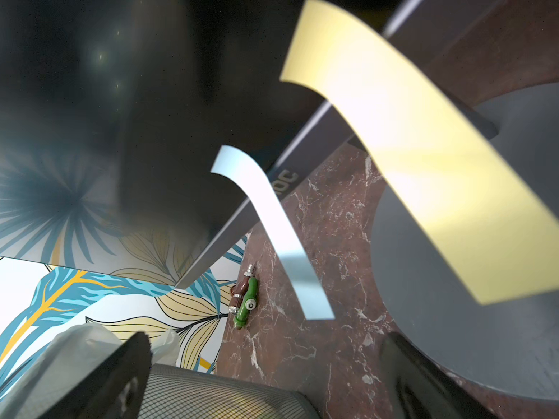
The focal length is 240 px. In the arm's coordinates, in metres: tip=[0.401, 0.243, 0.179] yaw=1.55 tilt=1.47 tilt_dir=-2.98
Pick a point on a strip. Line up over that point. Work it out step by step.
Strip: at (232, 165)
Where the gripper would land: (515, 409)
Offset right in the image ≈ 0.035 m (measured parallel to the ground, though from here the point appears left of the landing spot)
Offset up in the image ≈ 0.047 m
Image right, in the arm's axes = (cos(yaw), sin(yaw)) = (cos(1.55), sin(1.55)) = (0.021, 1.000)
Image up, in the arm's axes = (-sin(yaw), cos(yaw)) = (-1.000, 0.021)
Move = offset right × image right + offset up × image up = 0.035 × (0.021, 1.000) + 0.047 × (-1.000, 0.021) = (-0.046, 0.036) m
New position = tip + move = (0.401, 0.243) + (-0.046, 0.036) = (0.355, 0.279) m
Length of the move = √((-0.046)² + 0.036²) = 0.058 m
Already lined up (within 0.02 m)? 0.058 ≥ 0.02, so no
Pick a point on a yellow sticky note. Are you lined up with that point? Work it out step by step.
Yellow sticky note: at (506, 246)
Where the gripper would land: (515, 409)
Offset right in the image ≈ 0.078 m (measured parallel to the ground, though from here the point appears left of the landing spot)
Offset up in the image ≈ -0.010 m (measured parallel to the ground, though from here the point appears above the landing spot)
Image right, in the arm's axes = (cos(yaw), sin(yaw)) = (cos(1.55), sin(1.55)) = (0.021, 1.000)
Image up, in the arm's axes = (-sin(yaw), cos(yaw)) = (-1.000, 0.021)
Move = offset right × image right + offset up × image up = 0.078 × (0.021, 1.000) + (-0.010) × (-1.000, 0.021) = (0.012, 0.078) m
New position = tip + move = (0.401, 0.243) + (0.012, 0.078) = (0.413, 0.321) m
Length of the move = √(0.012² + 0.078²) = 0.079 m
Lined up (within 0.02 m)? 0.079 ≥ 0.02, so no
